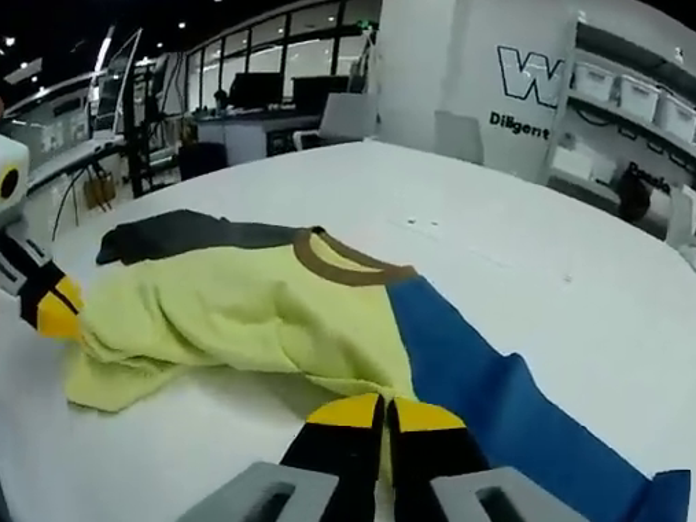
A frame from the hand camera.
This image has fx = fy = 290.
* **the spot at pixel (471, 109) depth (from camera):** 2.11 m
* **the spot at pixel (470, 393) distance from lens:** 0.17 m
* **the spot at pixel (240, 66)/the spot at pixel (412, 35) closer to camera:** the spot at pixel (412, 35)
